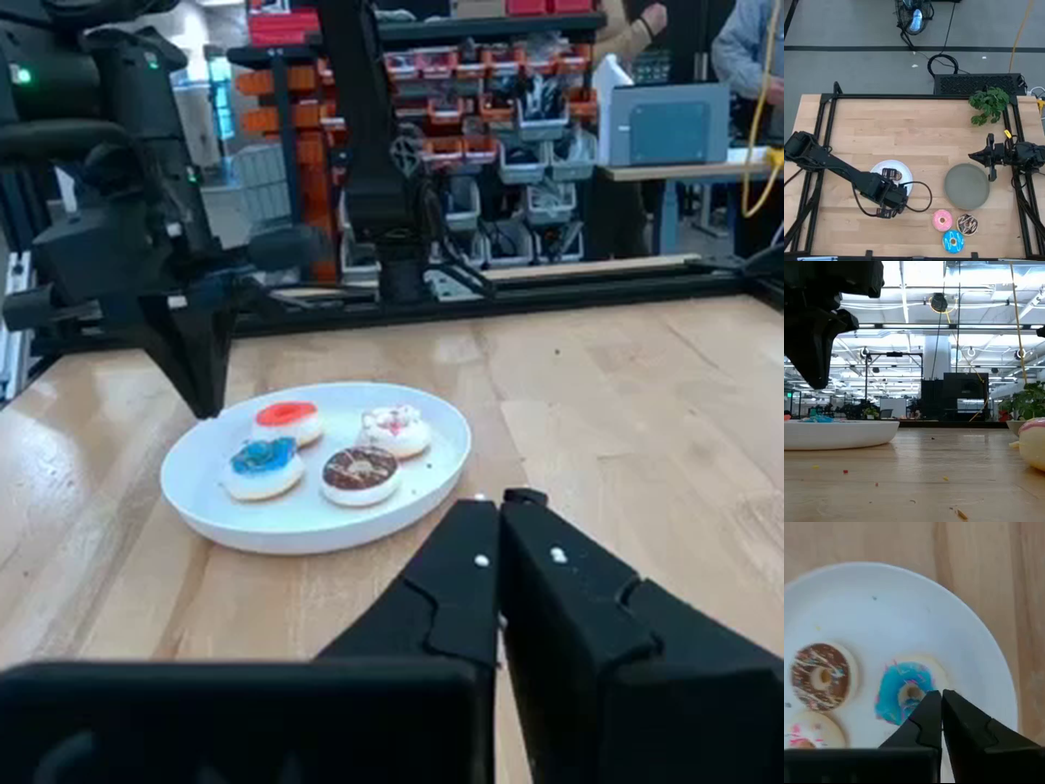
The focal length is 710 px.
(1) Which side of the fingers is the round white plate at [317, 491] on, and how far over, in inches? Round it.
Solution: left by 3 inches
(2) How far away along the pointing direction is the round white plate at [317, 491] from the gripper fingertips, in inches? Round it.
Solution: about 12 inches
